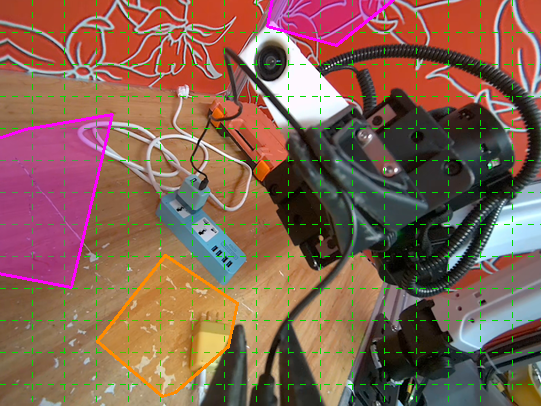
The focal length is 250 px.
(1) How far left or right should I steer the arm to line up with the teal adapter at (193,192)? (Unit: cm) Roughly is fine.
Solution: 10 cm to the left.
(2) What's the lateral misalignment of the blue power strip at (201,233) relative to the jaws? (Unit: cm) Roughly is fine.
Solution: 9 cm to the left.
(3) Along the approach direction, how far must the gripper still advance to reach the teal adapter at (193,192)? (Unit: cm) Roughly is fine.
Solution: 27 cm.
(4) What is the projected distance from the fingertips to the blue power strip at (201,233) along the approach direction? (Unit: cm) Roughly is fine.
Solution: 26 cm.
